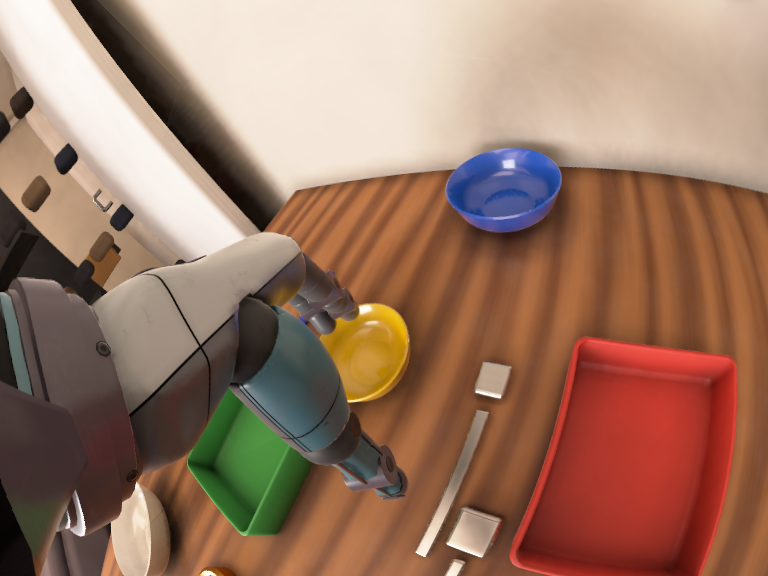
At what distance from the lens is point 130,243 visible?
2140 millimetres

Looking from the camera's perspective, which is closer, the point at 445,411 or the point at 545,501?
the point at 545,501

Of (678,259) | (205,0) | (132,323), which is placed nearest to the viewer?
(132,323)

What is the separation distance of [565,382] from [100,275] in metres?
2.111

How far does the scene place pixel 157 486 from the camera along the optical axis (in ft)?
1.029

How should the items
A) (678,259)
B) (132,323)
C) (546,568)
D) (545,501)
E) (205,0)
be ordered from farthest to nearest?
1. (205,0)
2. (678,259)
3. (545,501)
4. (546,568)
5. (132,323)

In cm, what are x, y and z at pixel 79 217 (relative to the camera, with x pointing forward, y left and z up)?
(166.1, 270.9, 62.7)

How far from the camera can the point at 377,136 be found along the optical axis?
43.8 centimetres

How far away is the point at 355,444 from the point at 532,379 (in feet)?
0.557

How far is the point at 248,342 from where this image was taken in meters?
0.085

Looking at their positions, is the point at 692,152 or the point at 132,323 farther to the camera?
the point at 692,152

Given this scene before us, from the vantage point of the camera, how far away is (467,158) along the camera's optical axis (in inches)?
15.99

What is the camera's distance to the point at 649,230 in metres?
0.232

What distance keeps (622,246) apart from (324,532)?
399 mm

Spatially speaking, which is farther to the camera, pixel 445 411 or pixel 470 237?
pixel 470 237

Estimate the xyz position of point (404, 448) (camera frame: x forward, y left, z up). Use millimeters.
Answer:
(233, -17, -137)

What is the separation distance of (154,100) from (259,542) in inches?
36.76

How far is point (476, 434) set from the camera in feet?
0.690

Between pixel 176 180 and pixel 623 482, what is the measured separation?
0.795 m

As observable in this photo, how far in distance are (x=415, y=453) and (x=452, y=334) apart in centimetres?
11.5

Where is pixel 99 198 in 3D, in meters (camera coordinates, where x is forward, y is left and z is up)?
(1.265, 1.819, 0.572)

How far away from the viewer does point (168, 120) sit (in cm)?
57.6

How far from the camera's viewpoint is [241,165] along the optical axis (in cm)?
64.5
